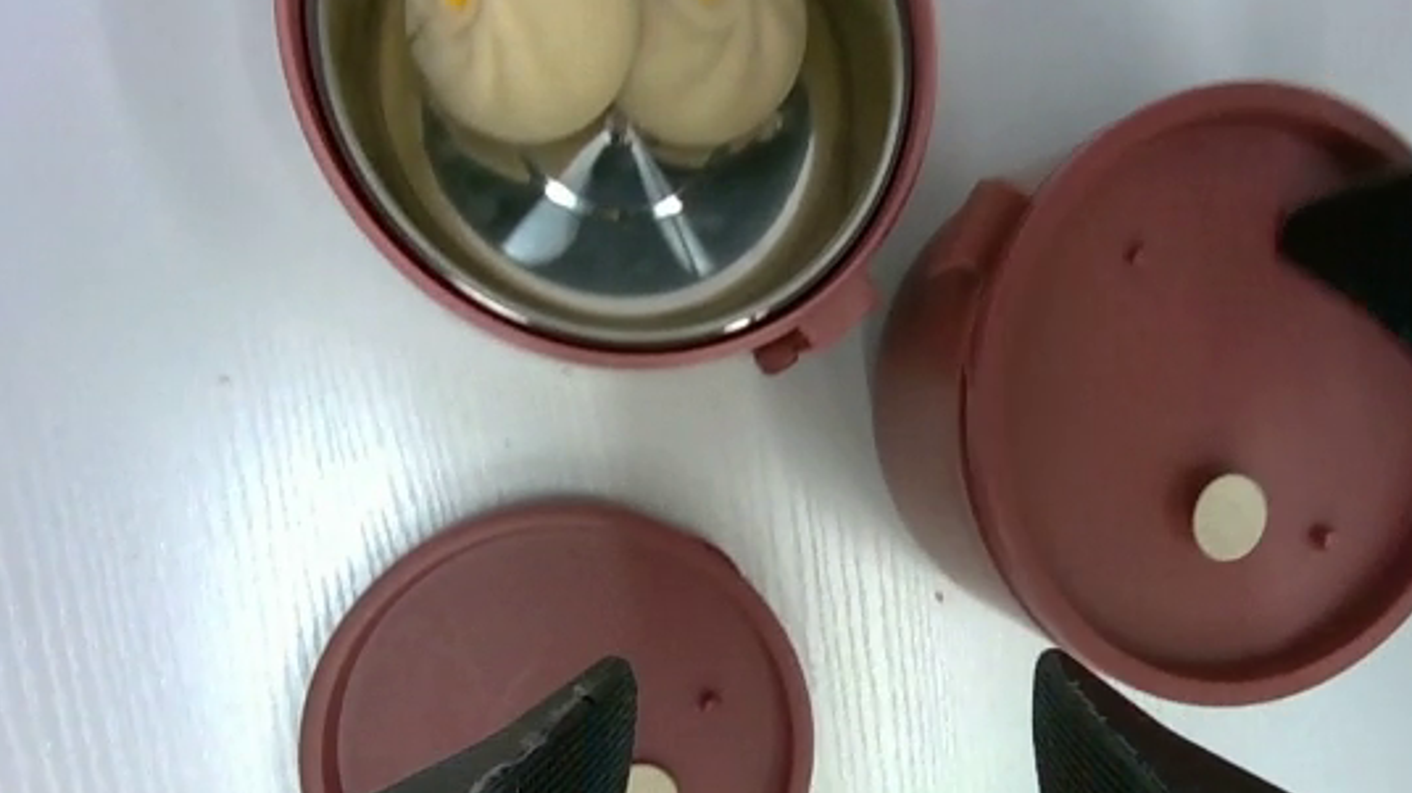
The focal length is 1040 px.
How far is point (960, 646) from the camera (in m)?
0.34
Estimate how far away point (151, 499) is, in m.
0.27
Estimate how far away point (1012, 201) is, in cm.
23.5
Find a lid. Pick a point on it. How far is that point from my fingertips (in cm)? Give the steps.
Where the fingertips would meet: at (823, 676), depth ≈ 14.9 cm
Lid: at (1226, 483), depth ≈ 24.5 cm
Forward = object depth - fingertip depth = 24.5 - 14.9 = 9.6 cm
Right of the fingertips ≈ 9.5 cm
Down from the fingertips ≈ -3.4 cm
Distance = √(forward² + right² + down²) = √(9.6² + 9.5² + (-3.4)²) = 13.9 cm
